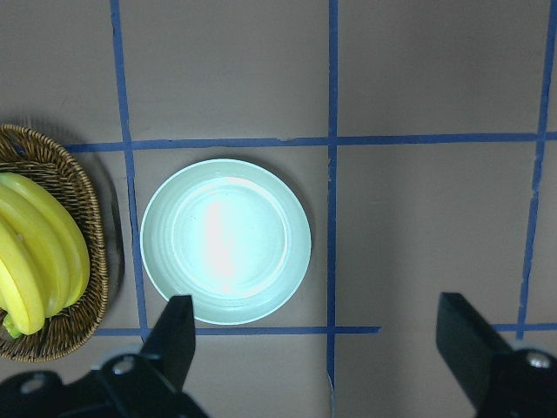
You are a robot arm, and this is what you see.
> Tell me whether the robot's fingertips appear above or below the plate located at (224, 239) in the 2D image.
below
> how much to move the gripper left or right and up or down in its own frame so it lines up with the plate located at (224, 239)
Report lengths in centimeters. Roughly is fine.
9 centimeters to the left and 7 centimeters down
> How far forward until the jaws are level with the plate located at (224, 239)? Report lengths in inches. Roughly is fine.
approx. 13 inches
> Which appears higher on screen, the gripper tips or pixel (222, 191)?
pixel (222, 191)
